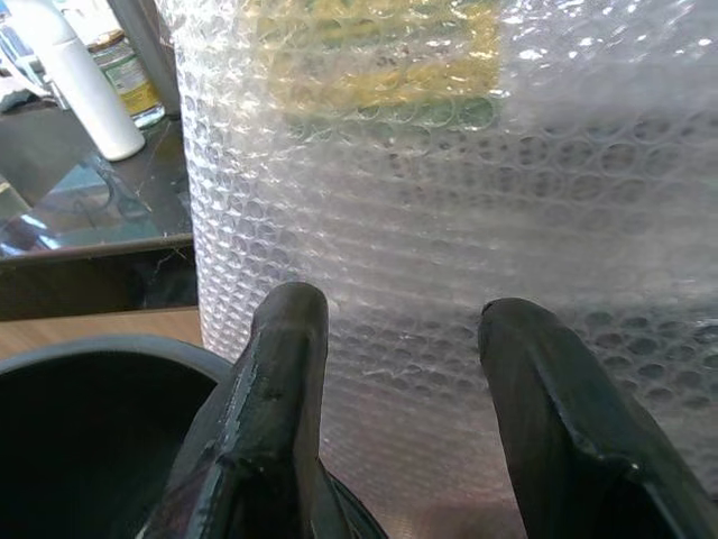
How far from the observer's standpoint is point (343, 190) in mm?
142

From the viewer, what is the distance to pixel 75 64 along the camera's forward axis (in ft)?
1.771

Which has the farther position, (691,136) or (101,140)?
(101,140)

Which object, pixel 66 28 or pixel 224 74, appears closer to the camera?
pixel 224 74

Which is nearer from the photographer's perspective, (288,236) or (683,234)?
(683,234)

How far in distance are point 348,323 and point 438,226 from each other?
0.055 metres

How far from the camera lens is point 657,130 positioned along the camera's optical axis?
104mm

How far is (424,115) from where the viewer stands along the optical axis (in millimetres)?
119

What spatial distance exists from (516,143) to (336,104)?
0.050 meters

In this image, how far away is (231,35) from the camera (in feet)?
0.430

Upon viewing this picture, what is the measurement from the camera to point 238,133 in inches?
5.93

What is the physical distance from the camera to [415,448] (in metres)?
0.204

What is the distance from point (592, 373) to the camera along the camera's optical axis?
6.8 cm

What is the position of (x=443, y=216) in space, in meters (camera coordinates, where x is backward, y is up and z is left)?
(-0.134, 0.015, -0.024)

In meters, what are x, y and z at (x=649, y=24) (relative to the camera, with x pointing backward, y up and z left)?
(-0.094, 0.050, -0.059)

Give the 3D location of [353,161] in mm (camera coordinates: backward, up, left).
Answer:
(-134, 31, 3)

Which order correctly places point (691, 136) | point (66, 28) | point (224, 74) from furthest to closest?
point (66, 28)
point (224, 74)
point (691, 136)

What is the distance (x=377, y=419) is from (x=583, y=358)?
143 mm

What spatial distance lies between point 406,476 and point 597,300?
0.136 metres

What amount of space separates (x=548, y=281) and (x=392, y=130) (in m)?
0.063

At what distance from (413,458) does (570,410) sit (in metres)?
0.163

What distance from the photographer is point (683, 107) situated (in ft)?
0.330

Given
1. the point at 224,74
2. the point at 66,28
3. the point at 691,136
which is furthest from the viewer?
the point at 66,28
